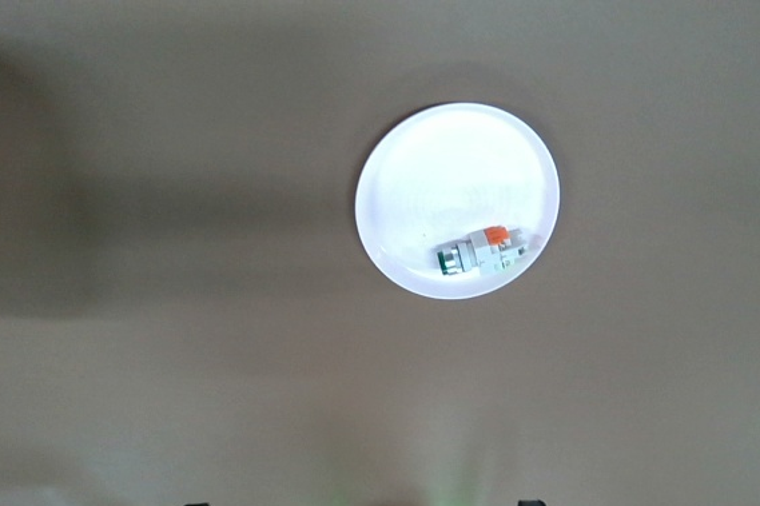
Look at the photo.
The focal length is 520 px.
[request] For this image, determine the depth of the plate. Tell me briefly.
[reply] Relative to the camera, the plate sits at a depth of 46.4 centimetres.
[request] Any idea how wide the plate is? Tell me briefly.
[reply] The span of the plate from edge to edge is 18.6 centimetres.
